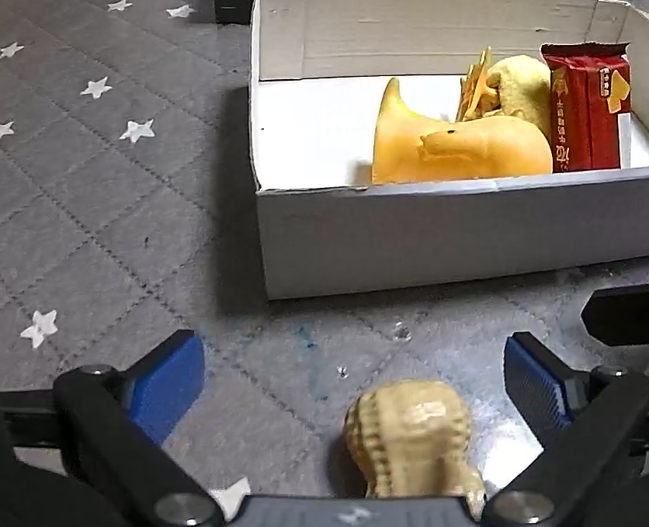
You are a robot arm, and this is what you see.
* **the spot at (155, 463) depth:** 2.9 in
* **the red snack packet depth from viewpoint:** 10.9 in
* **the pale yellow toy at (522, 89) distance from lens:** 11.4 in
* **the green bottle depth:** no green bottle in this image
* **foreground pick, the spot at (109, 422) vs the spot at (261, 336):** the spot at (109, 422)
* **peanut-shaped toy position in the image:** (411, 448)
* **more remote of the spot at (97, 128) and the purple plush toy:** not in frame
